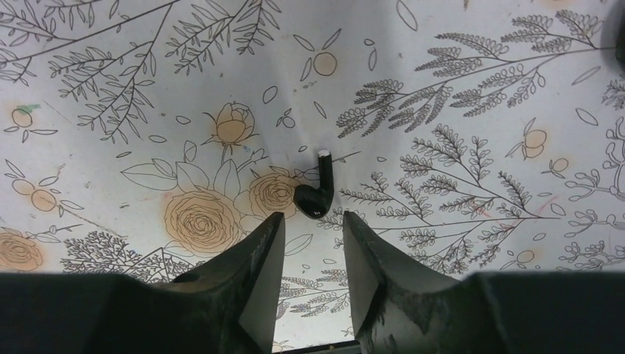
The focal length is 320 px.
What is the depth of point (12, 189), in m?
0.15
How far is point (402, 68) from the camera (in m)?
0.13
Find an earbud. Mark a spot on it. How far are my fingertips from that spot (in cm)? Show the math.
Where the fingertips would meet: at (313, 219), depth ≈ 14.9 cm
Earbud: at (313, 199), depth ≈ 15.0 cm
Forward = object depth − fingertip depth = 15.0 − 14.9 = 0.1 cm
Right of the fingertips ≈ 0.0 cm
Down from the fingertips ≈ -0.9 cm
Distance = √(forward² + right² + down²) = √(0.1² + 0.0² + (-0.9)²) = 0.9 cm
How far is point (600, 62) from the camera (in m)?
0.13
